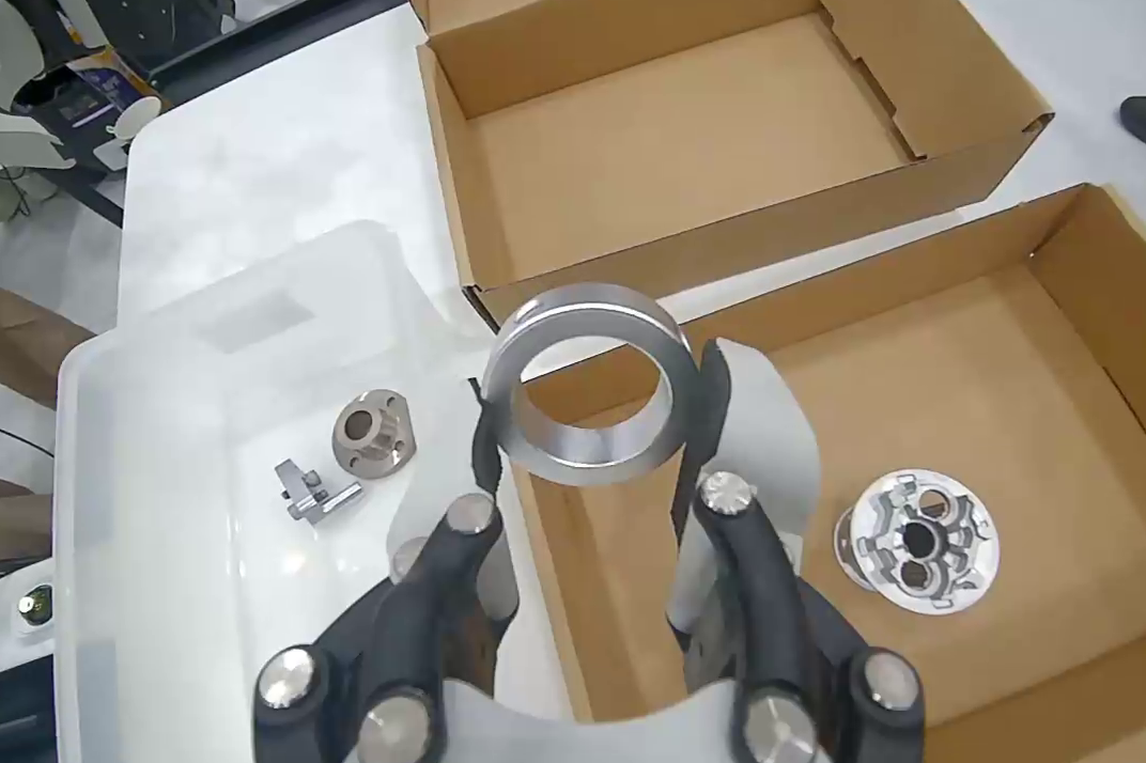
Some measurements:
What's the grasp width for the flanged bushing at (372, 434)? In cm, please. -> Roughly 4.4 centimeters.
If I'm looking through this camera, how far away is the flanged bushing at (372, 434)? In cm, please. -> The depth is 30.1 centimeters.
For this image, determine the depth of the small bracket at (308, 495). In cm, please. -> Around 29.4 centimeters.
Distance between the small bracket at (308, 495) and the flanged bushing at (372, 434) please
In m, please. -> ~0.049 meters
